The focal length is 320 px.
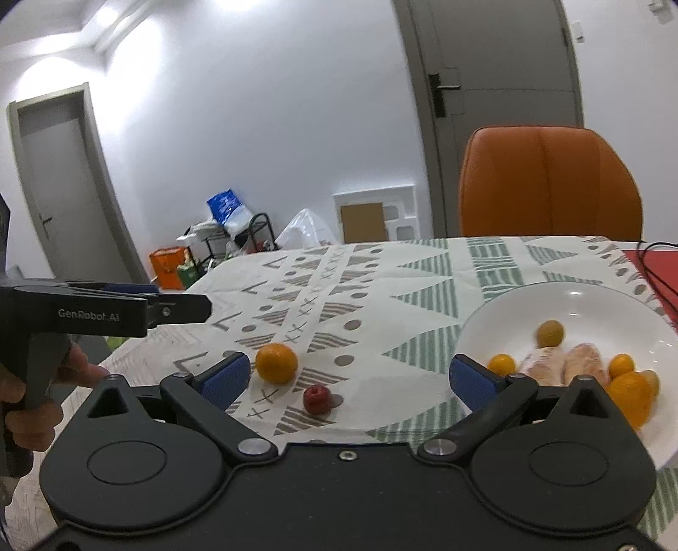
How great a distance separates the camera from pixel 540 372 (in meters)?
0.192

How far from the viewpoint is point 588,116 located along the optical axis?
3.475ft

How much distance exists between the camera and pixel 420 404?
22.2cm

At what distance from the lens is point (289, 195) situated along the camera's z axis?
1.847m

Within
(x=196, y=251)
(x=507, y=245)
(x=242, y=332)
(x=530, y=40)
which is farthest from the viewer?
(x=196, y=251)

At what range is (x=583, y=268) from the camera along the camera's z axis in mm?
317

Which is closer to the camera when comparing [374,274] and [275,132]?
[374,274]

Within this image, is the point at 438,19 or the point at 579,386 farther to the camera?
the point at 438,19

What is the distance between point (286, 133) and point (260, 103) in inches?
10.04

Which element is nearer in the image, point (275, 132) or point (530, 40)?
point (530, 40)

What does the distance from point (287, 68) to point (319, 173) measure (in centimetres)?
65.3

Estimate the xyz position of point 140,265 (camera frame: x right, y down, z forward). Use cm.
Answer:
(-185.6, -13.4, 238.5)

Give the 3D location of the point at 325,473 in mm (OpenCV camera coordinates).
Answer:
(-4, 35, 50)

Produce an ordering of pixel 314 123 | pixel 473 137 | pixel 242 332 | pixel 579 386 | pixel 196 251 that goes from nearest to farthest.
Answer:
pixel 579 386, pixel 242 332, pixel 473 137, pixel 314 123, pixel 196 251

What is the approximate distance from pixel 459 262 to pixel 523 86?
1401 mm

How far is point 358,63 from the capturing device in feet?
4.439

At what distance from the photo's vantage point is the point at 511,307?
0.253 meters

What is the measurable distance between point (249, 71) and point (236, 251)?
1130 millimetres

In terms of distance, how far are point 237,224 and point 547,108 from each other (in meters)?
1.857

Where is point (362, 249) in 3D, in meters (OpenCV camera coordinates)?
(0.023, -0.050, 0.506)

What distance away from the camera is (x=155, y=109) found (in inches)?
69.83

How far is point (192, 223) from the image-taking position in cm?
217.5

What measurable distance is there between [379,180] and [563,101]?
3.647 feet
